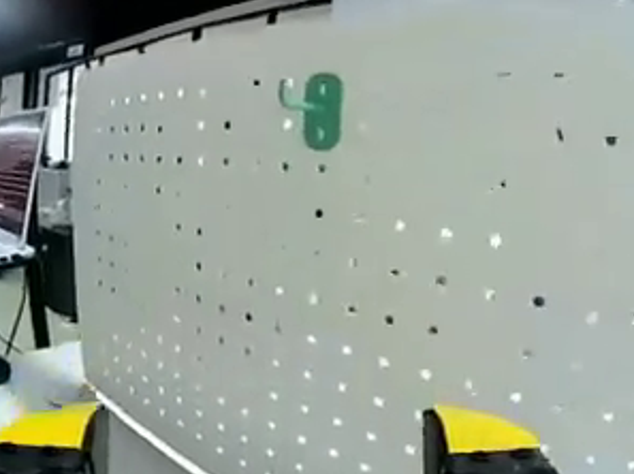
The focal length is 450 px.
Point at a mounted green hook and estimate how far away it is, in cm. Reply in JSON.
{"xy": [325, 92], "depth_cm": 25.2}
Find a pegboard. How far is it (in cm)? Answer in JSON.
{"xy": [620, 229], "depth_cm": 15.2}
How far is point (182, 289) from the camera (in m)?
0.347
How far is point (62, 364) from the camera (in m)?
0.549
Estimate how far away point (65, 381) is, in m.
0.501
